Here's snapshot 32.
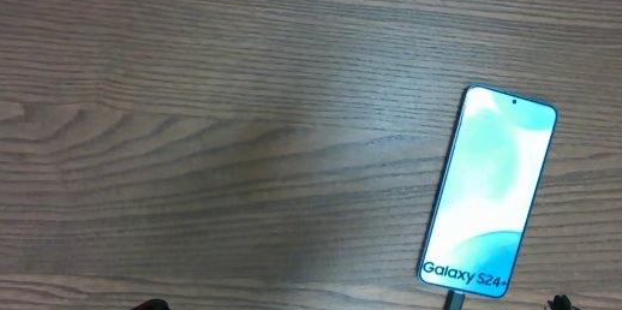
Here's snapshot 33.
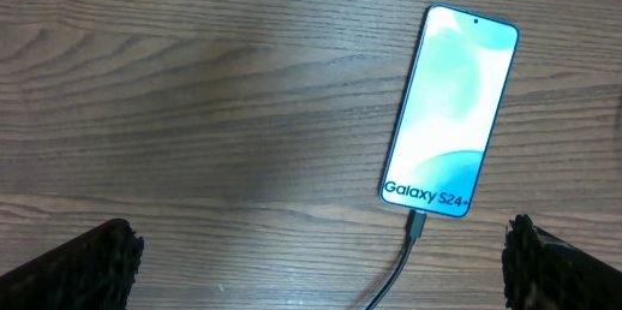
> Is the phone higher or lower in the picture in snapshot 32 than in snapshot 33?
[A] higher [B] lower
B
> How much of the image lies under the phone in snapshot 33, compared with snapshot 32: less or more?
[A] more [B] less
A
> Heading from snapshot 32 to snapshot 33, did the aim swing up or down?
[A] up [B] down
B
